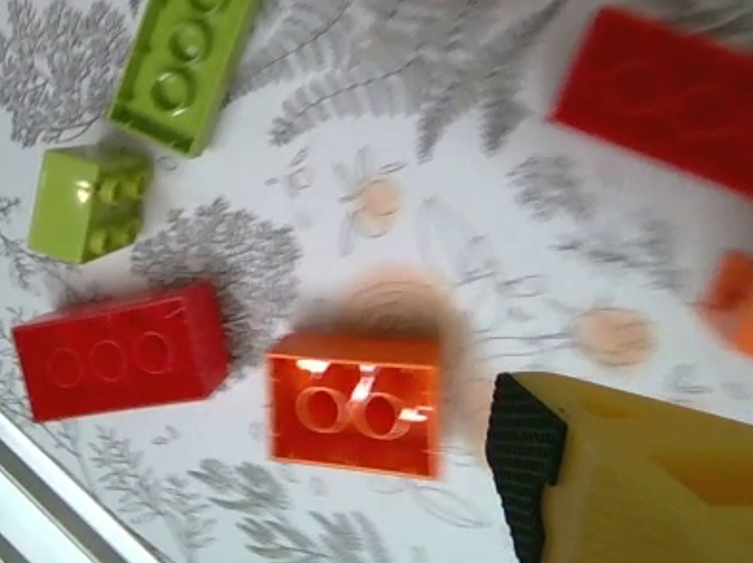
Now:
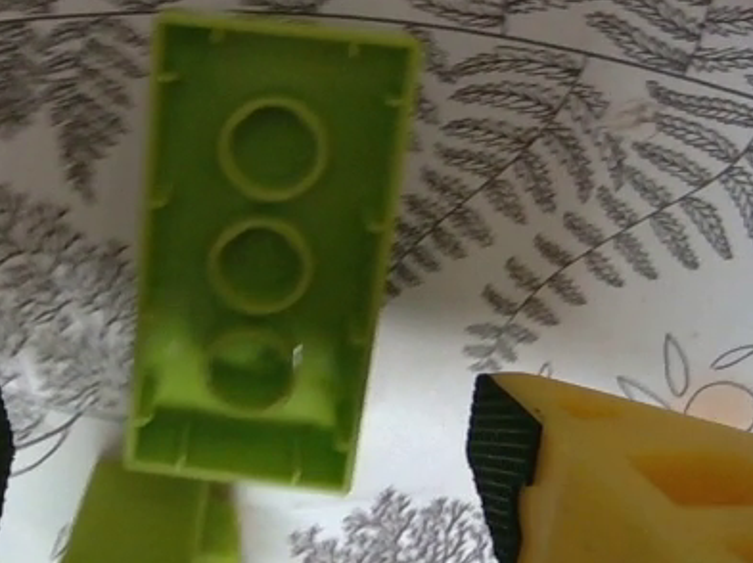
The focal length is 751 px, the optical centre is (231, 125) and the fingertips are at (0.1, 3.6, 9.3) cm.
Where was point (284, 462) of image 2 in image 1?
[170, 138]
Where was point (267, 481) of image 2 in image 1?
[159, 148]
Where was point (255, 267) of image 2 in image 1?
[185, 43]
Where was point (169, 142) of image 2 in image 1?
out of view
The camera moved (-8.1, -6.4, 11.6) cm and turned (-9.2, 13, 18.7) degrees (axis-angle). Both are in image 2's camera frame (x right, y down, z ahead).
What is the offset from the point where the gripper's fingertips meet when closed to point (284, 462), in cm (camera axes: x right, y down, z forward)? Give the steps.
In image 1: (170, 138)
Lens distortion: small
Without the rotation = (170, 138) rotated by (9.2, -13, -18.7) degrees = (-19, 65)
Parallax in y = 65 - 462 = -397 px
Pixels from centre = 65 - 125 = -60 px
Depth = (focal length · move down - pixels from centre · move ahead) / parallax = (751 · (-6.4) - (-60) · 11.6) / (-397) = (-4806.4 - (-696)) / (-397) = -4110.4 / (-397) = 10.4 cm
Right of the camera = (x - centre x) · depth / focal length = (284 - 231) · 10.4 / 751 = 0.7 cm
Down from the camera = (y - centre y) · depth / focal length = (462 - 125) · 10.4 / 751 = 4.7 cm
From the fingertips = (right, down, depth) - fingertips = (0.7, 4.7, 10.4) - (0.1, 3.6, 9.3) = (0.6, 1.1, 1.1) cm
Between the fingers? maybe
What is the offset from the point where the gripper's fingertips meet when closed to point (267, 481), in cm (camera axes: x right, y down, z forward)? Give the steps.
In image 1: (159, 148)
Lens distortion: small
Without the rotation = (159, 148) rotated by (9.2, -13, -18.7) degrees = (-26, 79)
Parallax in y = 79 - 481 = -402 px
Pixels from centre = 79 - 125 = -46 px
Depth = (focal length · move down - pixels from centre · move ahead) / parallax = (751 · (-6.4) - (-46) · 11.6) / (-402) = (-4806.4 - (-533.6)) / (-402) = -4272.8 / (-402) = 10.6 cm
Right of the camera = (x - centre x) · depth / focal length = (267 - 231) · 10.6 / 751 = 0.5 cm
Down from the camera = (y - centre y) · depth / focal length = (481 - 125) · 10.6 / 751 = 5.0 cm
From the fingertips = (right, down, depth) - fingertips = (0.5, 5.0, 10.6) - (0.1, 3.6, 9.3) = (0.4, 1.4, 1.3) cm
Between the fingers? no
